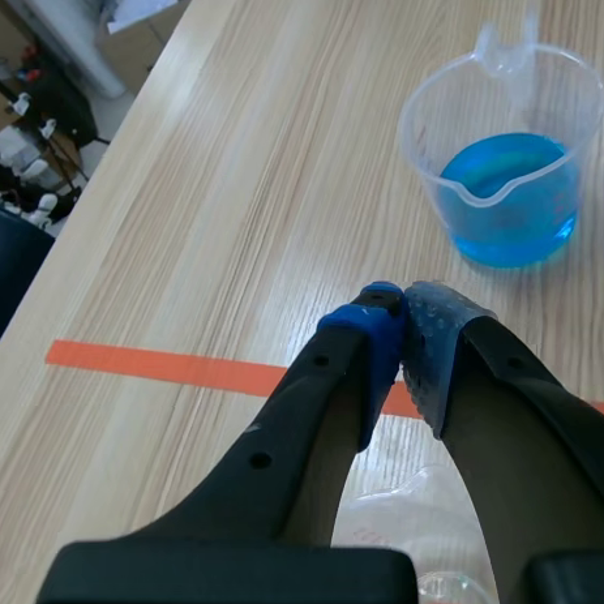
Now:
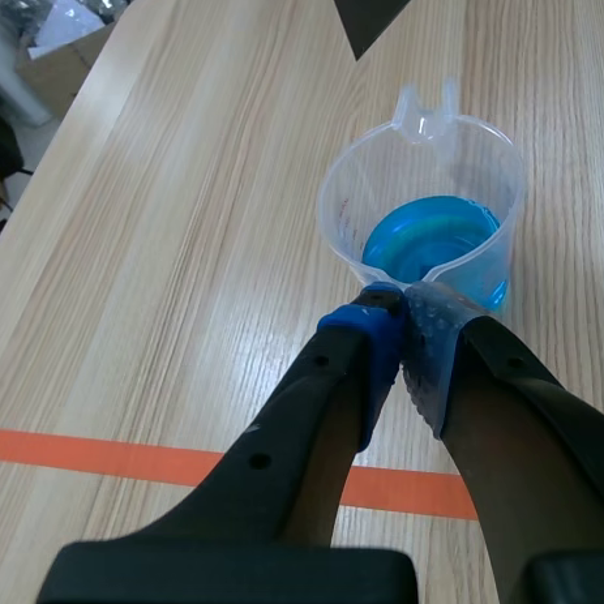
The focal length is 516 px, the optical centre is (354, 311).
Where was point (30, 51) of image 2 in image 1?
[109, 26]
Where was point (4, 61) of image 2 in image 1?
[85, 36]
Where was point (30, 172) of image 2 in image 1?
[104, 142]
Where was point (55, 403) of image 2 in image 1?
[140, 322]
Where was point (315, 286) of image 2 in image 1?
[385, 221]
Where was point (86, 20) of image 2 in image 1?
out of view
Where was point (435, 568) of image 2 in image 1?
hidden
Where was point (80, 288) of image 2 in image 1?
[163, 223]
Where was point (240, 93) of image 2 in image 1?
[317, 46]
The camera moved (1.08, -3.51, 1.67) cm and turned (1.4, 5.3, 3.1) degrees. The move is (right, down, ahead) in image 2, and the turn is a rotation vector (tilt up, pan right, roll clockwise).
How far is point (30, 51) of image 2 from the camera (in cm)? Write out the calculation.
In image 1: (109, 26)
Lens distortion: small
Corrected for the turn = (109, 26) rotated by (-1.4, -5.3, -3.1) degrees = (36, 44)
Disparity in y = 44 − 51 = -7 px, too small to triangulate
Depth by eye ≈ 181.2 cm
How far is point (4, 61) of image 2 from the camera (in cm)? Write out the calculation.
In image 1: (85, 36)
Lens distortion: small
Corrected for the turn = (85, 36) rotated by (-1.4, -5.3, -3.1) degrees = (10, 54)
Disparity in y = 54 − 61 = -7 px, too small to triangulate
Depth by eye ≈ 184.9 cm
